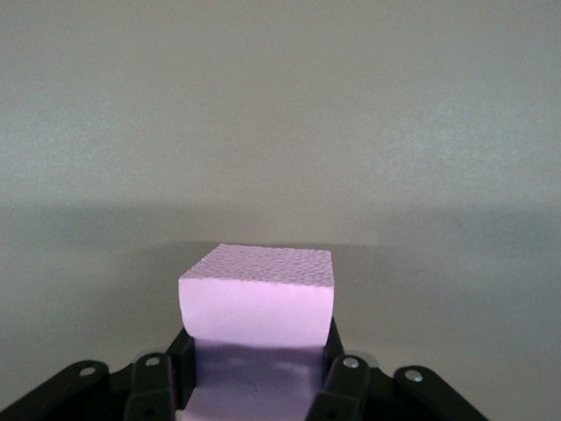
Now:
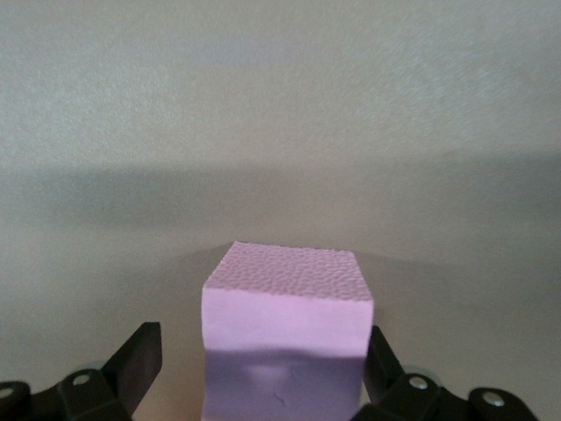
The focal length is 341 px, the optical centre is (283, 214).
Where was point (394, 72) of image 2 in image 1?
[383, 221]
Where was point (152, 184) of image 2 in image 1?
hidden
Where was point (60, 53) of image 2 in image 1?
[163, 195]
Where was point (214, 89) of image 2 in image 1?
[266, 225]
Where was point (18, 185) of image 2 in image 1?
[118, 281]
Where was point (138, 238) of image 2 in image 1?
hidden
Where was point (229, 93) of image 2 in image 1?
[276, 228]
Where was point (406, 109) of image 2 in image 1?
[390, 244]
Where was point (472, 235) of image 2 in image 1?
[432, 325]
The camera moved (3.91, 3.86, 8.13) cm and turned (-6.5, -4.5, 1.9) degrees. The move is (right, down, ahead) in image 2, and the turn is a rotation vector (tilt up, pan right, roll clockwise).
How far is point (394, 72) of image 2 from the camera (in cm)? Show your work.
Same point in image 1: (383, 221)
Lens distortion: small
Without the rotation = (383, 221) rotated by (6.5, 4.5, -1.9) degrees = (413, 178)
Disparity in y = 178 - 72 = 106 px
Pixels from centre = 178 - 214 = -36 px
Depth = (focal length · move down - pixels from centre · move ahead) / disparity = (341 · 3.86 - (-36) · 8.13) / 106 = (1316.26 - (-292.68)) / 106 = 1608.94 / 106 = 15.2 cm
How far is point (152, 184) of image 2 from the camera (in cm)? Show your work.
Same point in image 1: hidden, so can't triangulate
Estimated depth ≈ 16.9 cm
